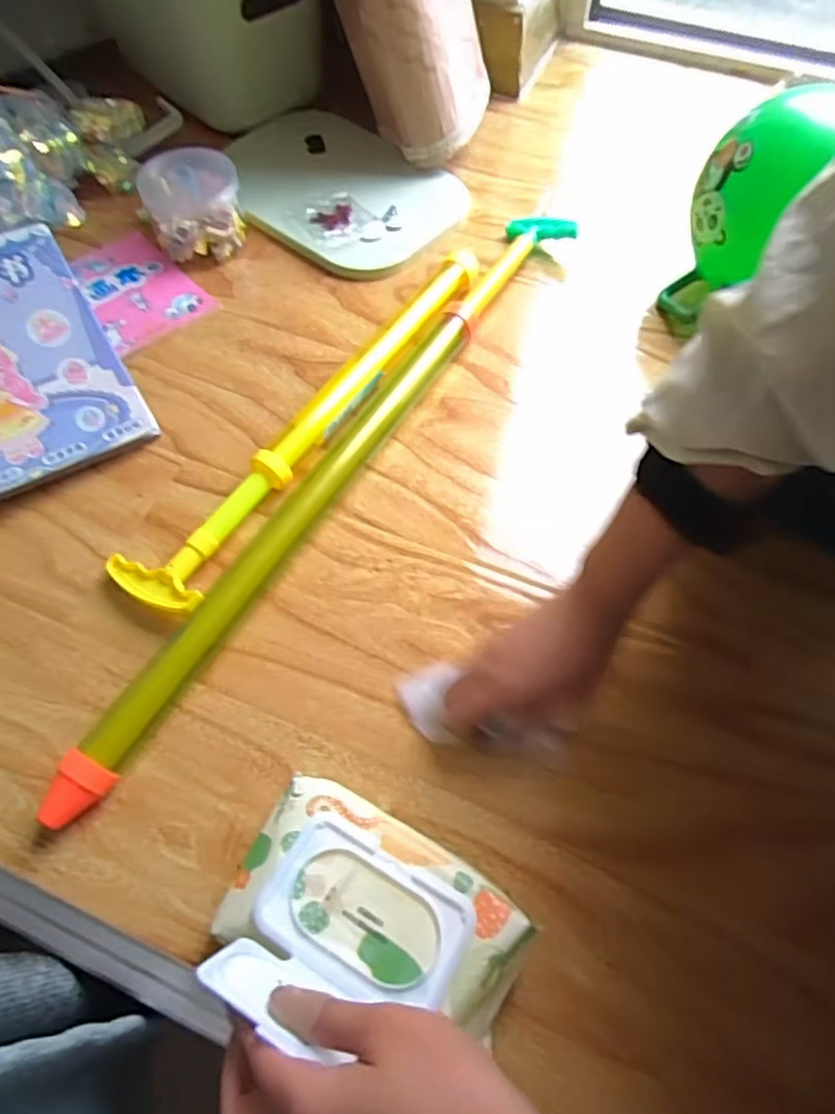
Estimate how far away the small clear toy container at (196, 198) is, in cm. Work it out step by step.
Edge pixels: (184, 147), (184, 263)
Actual span ≈ 10.6 cm
Span in the image = 263 − 147 = 116 px
Focal length ≈ 640 px
Depth = focal length × actual span / span in the image = 640 × 10.6 / 116 = 58.5 cm
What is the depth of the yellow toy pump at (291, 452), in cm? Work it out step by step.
Edge pixels: (117, 588), (478, 267)
Actual span ≈ 37.5 cm
Span in the image = √((478 − 117)² + (588 − 267)²) = 483 px
Depth = focal length × actual span / span in the image = 640 × 37.5 / 483 = 49.7 cm
